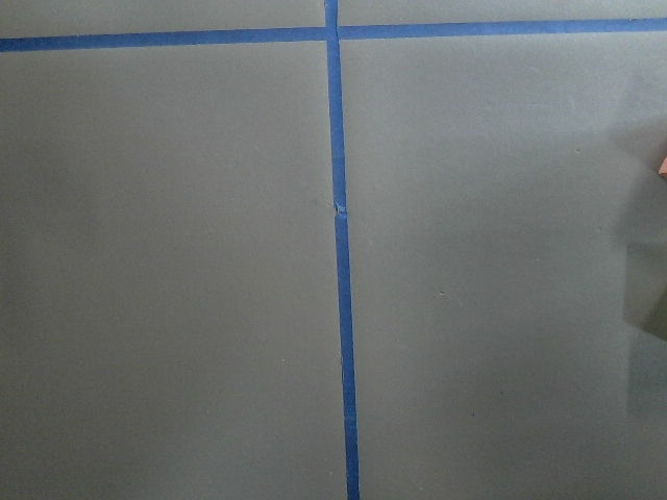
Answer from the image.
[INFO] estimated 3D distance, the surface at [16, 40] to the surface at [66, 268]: 175 mm
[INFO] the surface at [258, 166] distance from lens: 375 mm
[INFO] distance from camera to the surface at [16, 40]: 361 mm
